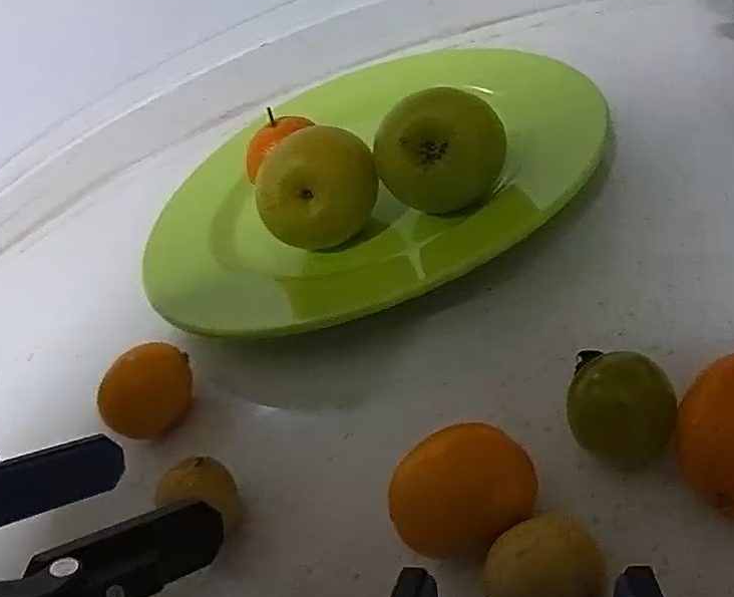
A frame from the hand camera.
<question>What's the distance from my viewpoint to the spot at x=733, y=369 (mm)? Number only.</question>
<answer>117</answer>
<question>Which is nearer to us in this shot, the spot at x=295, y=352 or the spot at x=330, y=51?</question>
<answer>spot at x=295, y=352</answer>
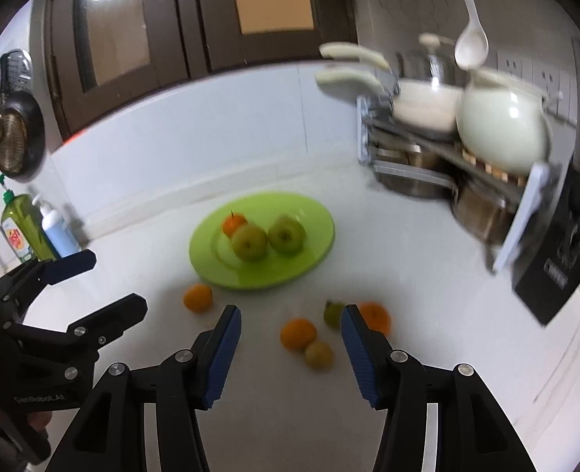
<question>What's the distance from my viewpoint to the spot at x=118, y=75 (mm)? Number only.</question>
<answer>338</answer>
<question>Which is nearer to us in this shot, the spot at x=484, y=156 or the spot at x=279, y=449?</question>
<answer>spot at x=279, y=449</answer>
